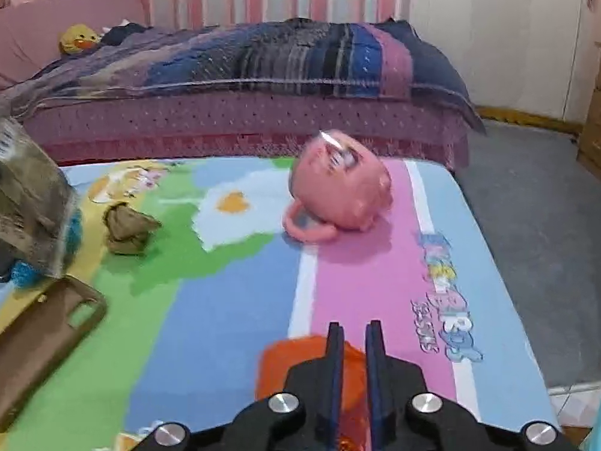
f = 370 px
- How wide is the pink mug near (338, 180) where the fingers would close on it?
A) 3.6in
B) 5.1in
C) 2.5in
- A)
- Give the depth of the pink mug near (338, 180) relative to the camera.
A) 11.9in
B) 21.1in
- A)
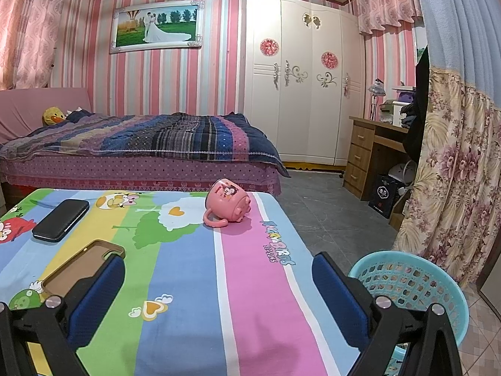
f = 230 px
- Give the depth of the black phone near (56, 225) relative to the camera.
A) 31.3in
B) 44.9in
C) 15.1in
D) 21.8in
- C)
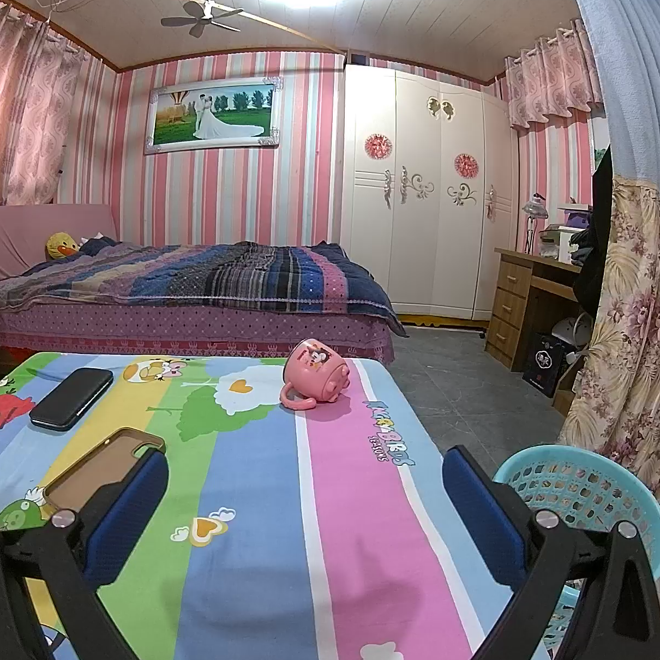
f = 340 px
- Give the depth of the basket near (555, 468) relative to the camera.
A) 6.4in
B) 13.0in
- B)
